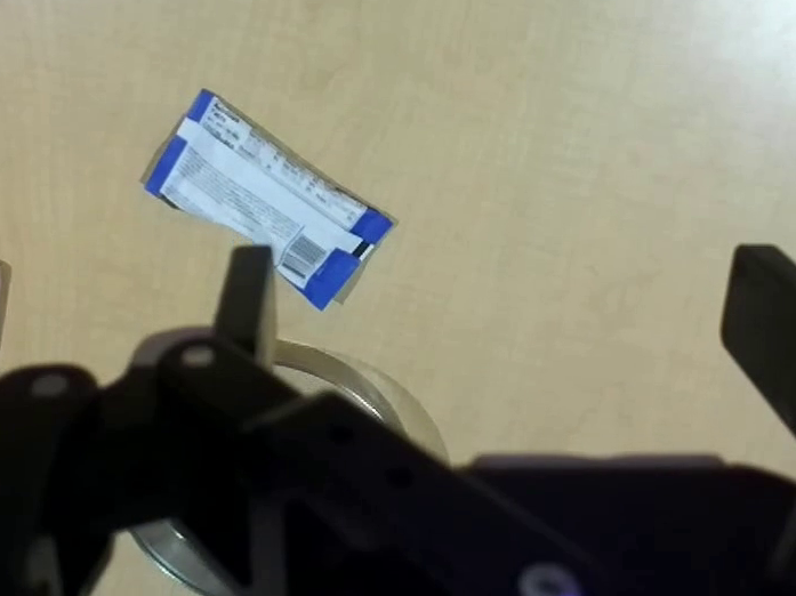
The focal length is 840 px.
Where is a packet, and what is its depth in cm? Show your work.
Location: (265, 195)
Endpoints: (170, 135), (361, 267)
Size in pixels = √((361 - 170)² + (267 - 135)²) = 232 px
Real size ≈ 14.0 cm
Distance = focal length × real size / size in pixels = 840 × 14.0 / 232 = 50.7 cm
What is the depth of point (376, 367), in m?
0.55
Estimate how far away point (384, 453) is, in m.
0.09
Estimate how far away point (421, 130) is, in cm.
49.1
